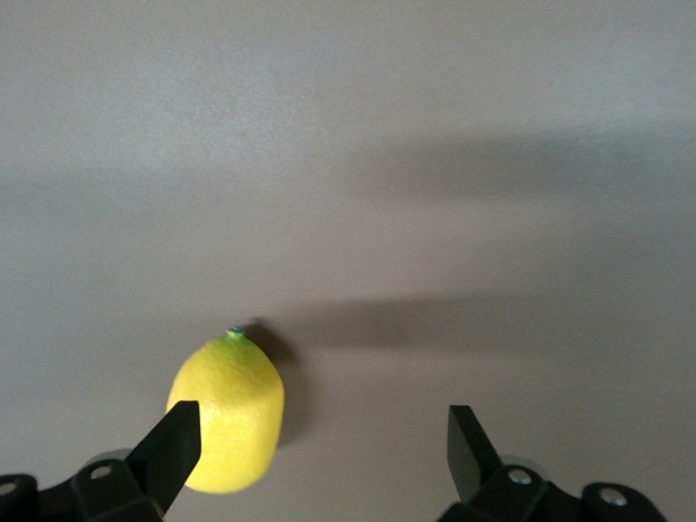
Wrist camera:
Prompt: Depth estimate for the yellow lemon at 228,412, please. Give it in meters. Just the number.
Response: 0.207

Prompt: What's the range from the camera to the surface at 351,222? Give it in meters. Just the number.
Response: 0.233

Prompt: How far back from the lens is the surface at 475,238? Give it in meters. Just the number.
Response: 0.232

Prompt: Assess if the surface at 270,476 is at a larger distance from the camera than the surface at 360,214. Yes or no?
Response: Yes.

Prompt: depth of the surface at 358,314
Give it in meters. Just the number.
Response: 0.248

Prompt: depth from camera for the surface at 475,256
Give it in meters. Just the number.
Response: 0.235

